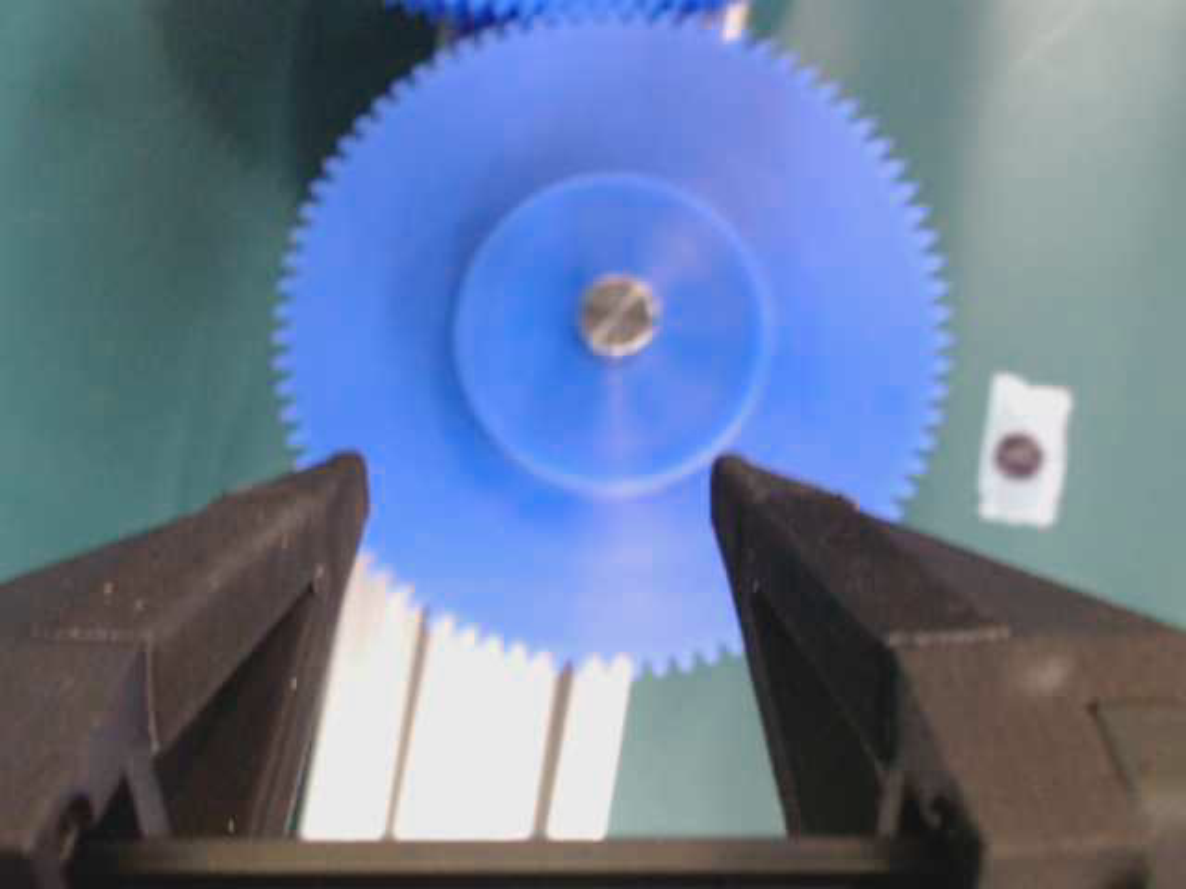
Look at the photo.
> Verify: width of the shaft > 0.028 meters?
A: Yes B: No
B
